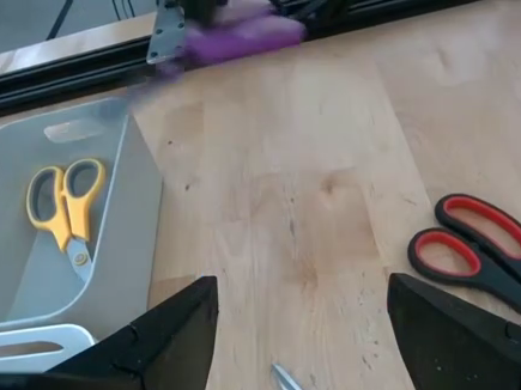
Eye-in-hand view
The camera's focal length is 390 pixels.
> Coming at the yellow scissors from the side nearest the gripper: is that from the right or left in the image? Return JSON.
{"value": "right"}
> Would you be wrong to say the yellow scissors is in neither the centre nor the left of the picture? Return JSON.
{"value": "yes"}
